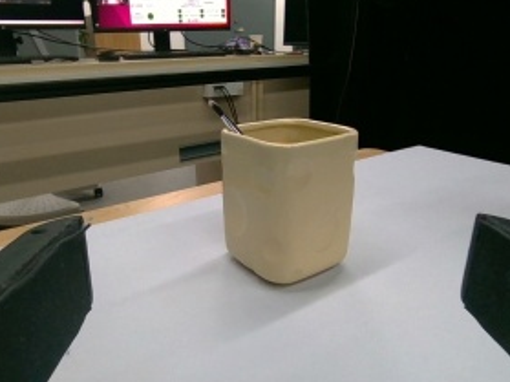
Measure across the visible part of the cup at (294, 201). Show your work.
Physical size ≈ 9.7 cm
Edge pixels: (223, 201), (351, 201)
Size in the image = 351 − 223 = 128 px
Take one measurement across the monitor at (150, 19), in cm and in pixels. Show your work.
Physical size ≈ 58.7 cm
Edge pixels: (92, 19), (229, 19)
Size in the image = 229 − 92 = 137 px
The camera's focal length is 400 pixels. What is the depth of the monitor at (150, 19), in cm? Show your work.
Depth = focal length × physical size ÷ size in the image = 400 × 58.7 ÷ 137 = 171.4 cm
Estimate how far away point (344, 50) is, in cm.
122.6
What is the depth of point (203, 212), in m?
0.44
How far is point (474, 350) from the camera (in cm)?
23.3
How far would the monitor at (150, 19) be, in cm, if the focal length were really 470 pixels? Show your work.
Depth = focal length × physical size ÷ size in the image = 470 × 58.7 ÷ 137 = 201.4 cm
